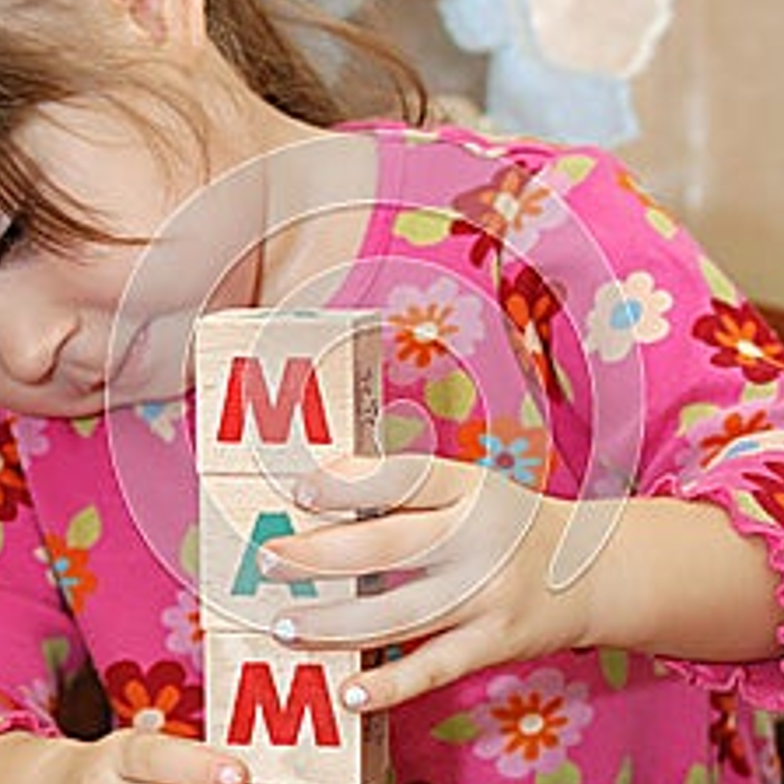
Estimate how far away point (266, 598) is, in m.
0.757
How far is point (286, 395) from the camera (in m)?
0.744
